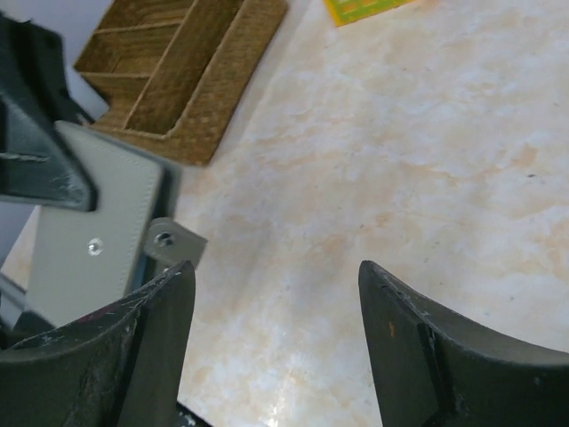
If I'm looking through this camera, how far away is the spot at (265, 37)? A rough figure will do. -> 19 in.
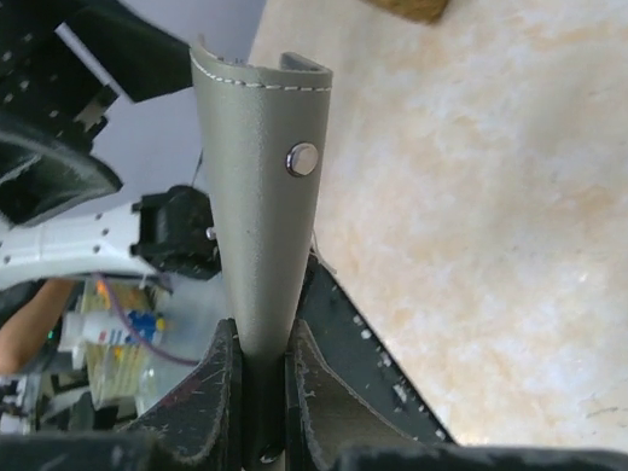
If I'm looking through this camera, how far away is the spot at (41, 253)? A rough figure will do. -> 20 in.
